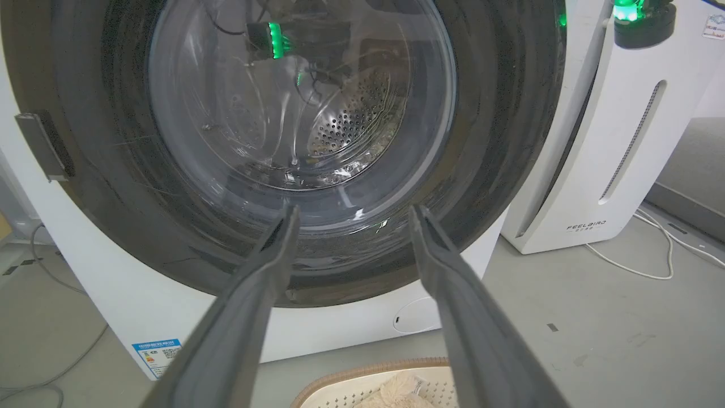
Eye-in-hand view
Q1. Depth reading at the surface at (192,186) in cm?
A1. 30.9 centimetres

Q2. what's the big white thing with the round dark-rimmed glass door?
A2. a front-loading washing machine

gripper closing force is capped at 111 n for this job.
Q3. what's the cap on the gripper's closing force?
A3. 111 n

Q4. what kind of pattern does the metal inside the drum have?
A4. it's dotted with lots of small round holes.

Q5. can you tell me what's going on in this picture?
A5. a gripper's two dark fingers point at the closed round door of a white washing machine, with a basket on the floor below and another white appliance off to the right.

